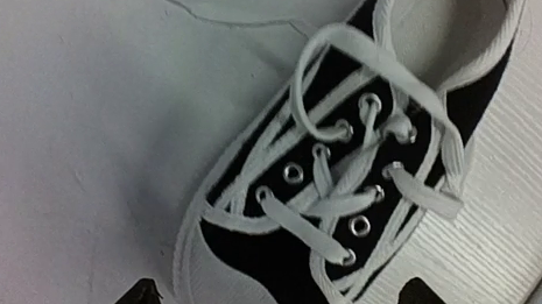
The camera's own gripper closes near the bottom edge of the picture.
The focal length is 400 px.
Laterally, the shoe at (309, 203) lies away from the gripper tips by 1 centimeter to the right.
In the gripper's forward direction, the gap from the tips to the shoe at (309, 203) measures 6 centimeters.
